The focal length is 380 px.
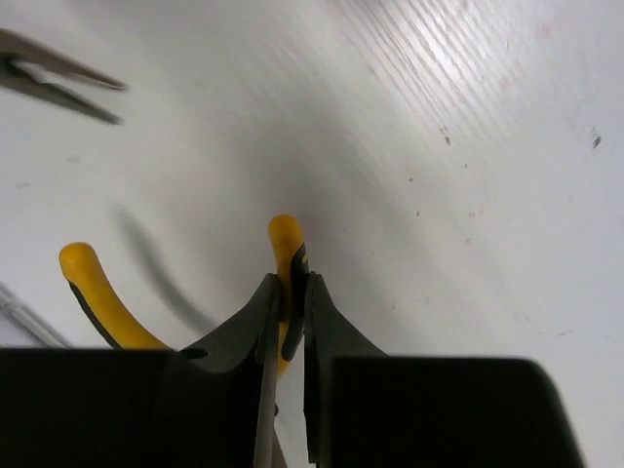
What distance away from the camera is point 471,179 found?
0.554 ft

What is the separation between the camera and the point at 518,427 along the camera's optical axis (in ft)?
0.10

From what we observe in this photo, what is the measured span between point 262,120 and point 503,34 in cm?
10.2

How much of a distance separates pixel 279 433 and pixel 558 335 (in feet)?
0.58

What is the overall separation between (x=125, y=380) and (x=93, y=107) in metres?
0.18

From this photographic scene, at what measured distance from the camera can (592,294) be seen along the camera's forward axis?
0.18m

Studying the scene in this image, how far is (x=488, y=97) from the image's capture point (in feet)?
0.51

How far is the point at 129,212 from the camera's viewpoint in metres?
0.19

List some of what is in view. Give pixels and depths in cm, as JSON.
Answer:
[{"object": "handle", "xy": [288, 255], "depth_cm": 13.2}]

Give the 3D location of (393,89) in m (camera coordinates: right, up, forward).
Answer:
(0.034, 0.062, 0.157)

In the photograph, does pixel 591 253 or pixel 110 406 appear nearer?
pixel 110 406

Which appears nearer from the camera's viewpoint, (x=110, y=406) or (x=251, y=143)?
(x=110, y=406)

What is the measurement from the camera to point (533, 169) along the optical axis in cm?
16.4

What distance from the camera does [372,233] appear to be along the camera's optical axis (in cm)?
18.4

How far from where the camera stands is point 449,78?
0.15 metres

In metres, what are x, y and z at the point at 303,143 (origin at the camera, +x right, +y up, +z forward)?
(-0.004, 0.043, 0.170)

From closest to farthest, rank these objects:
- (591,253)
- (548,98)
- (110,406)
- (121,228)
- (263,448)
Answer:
(110,406) < (263,448) < (548,98) < (591,253) < (121,228)
